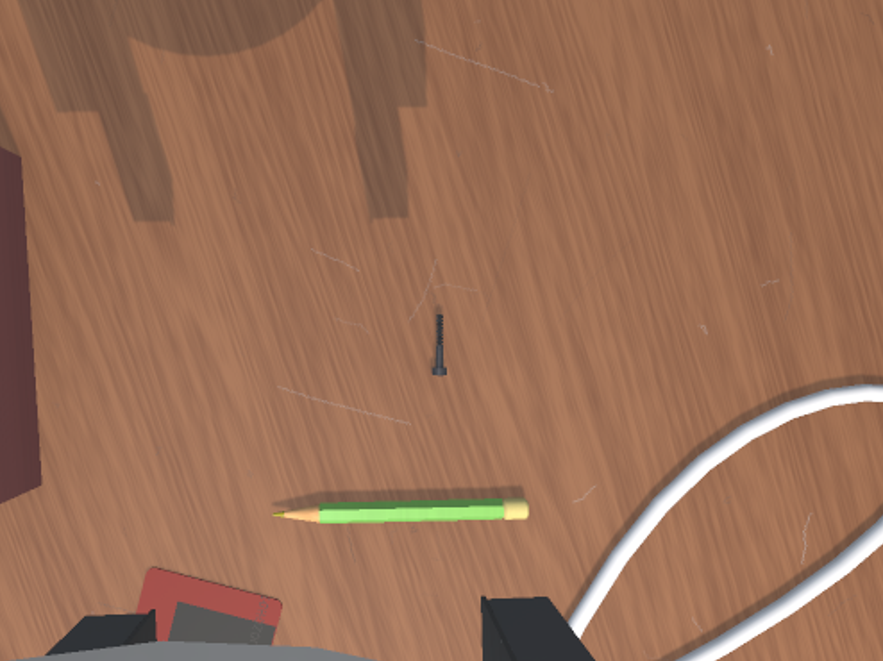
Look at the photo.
[request] What move in the plane perpendicular to the gripper's axis makes the tool tip face the bolt head-on? Tell me briefly.
[reply] It needs 0.037 meters right and 0.055 meters up.
[request] What would it take, sideways and vertically, for the arm to point at the spot at (301, 97)? Reply in plain English.
[reply] Needs 0.014 meters left and 0.147 meters up to point at the spot at (301, 97).
[request] Is the spot at (222, 472) left or right of the robot hand? Tell me briefly.
[reply] It's left for the spot at (222, 472).
[request] By how much should the gripper move forward to bring its tips level with the spot at (301, 97)? Tell me briefly.
[reply] Around 0.124 meters to go.
[request] Tell me if the tool tip is pointed at the pencil with no more than 0.01 meters of miss. Answer yes or no.
[reply] No.
[request] Need the left-right offset of the spot at (52, 554) wrt the fingertips. Tell me briefly.
[reply] Close to 0.111 meters left.
